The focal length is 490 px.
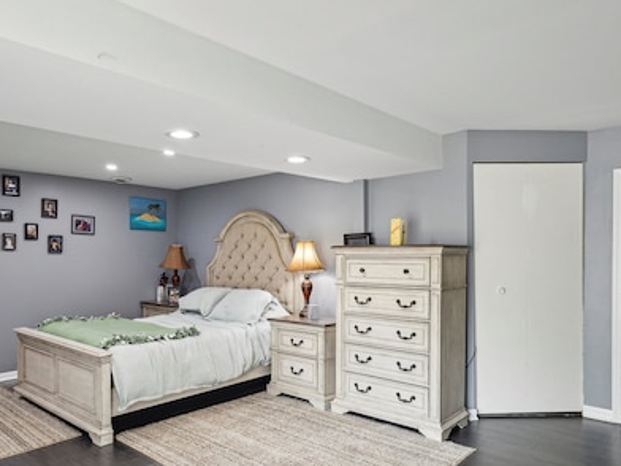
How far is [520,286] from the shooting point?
3927 millimetres

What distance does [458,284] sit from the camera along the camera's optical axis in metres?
3.75

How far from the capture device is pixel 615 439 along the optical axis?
11.3 ft

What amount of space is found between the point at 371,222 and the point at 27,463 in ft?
10.6

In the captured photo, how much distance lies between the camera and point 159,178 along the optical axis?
5.71 metres

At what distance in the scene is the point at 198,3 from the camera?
1.99m

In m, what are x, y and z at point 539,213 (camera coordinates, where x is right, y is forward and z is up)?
(1.81, 3.97, 0.15)

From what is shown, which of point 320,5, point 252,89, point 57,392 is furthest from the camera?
point 57,392

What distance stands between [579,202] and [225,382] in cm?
324

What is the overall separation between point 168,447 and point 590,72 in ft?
11.2

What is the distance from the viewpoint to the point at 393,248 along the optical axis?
3648 mm

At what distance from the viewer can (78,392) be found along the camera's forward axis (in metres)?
3.54

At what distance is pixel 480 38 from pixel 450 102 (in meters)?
0.91

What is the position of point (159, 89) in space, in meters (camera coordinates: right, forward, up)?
(-0.66, 2.14, 0.62)

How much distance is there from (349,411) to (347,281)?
105cm

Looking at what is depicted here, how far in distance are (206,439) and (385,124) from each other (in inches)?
99.7

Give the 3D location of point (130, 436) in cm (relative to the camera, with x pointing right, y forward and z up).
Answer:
(-130, 336, -147)

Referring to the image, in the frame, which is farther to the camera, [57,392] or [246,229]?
[246,229]

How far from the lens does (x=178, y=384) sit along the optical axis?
3724 millimetres

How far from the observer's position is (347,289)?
3912 mm

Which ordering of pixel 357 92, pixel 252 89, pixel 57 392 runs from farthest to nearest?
pixel 57 392, pixel 357 92, pixel 252 89

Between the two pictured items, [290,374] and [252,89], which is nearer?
[252,89]

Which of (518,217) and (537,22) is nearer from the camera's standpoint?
(537,22)
